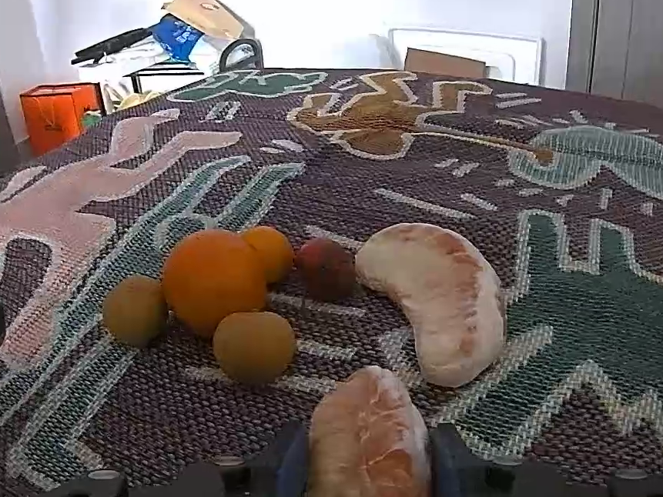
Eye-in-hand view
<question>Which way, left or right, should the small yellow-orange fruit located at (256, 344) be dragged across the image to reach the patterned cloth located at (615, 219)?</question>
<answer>right</answer>
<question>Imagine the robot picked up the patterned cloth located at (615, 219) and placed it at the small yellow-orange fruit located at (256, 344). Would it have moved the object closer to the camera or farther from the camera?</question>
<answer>closer</answer>
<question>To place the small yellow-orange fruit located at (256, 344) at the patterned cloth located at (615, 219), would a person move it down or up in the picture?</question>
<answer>up</answer>
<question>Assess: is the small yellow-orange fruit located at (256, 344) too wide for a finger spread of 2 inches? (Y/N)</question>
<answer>N</answer>
